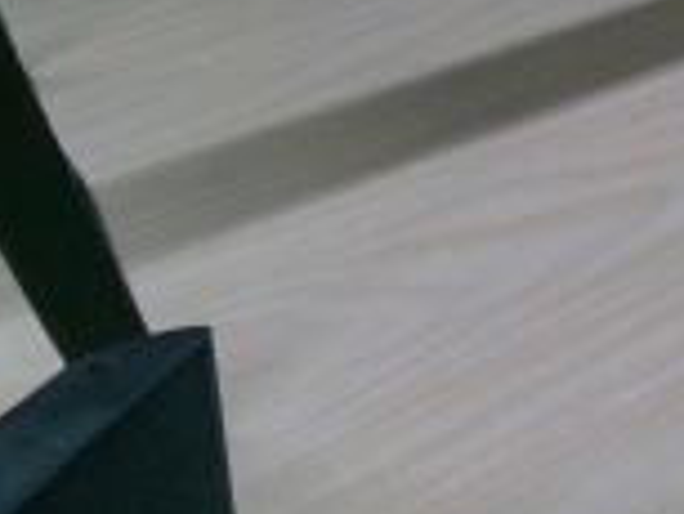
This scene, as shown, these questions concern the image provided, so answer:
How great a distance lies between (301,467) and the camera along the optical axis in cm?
23.4

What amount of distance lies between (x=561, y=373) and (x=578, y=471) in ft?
0.109

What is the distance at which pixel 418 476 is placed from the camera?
0.729ft

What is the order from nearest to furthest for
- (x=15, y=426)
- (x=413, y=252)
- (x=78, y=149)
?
(x=15, y=426) < (x=413, y=252) < (x=78, y=149)

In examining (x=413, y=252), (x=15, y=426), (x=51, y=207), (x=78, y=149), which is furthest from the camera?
(x=78, y=149)

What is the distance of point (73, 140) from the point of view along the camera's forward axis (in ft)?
1.319

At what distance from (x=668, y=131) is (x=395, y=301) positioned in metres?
0.118

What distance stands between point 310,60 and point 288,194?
0.103m

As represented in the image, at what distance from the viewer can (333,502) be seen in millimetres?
222

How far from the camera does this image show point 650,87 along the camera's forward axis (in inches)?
13.64

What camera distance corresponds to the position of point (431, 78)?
1.260 feet

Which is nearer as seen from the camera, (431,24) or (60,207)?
(60,207)

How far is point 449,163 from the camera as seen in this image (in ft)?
1.085

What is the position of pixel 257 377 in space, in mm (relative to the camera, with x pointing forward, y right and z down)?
(265, -21, 32)

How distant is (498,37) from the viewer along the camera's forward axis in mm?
403

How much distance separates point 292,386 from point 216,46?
0.754 feet

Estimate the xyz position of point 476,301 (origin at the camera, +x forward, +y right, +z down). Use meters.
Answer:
(0.269, 0.037, 0.012)

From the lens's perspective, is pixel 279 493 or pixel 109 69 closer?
pixel 279 493

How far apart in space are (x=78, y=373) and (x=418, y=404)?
6.15 inches

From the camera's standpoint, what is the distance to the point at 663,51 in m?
0.366

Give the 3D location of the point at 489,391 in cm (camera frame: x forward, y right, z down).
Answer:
(23.9, 3.7, 3.3)

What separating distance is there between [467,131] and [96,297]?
0.587 ft

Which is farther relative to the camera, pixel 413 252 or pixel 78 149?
pixel 78 149
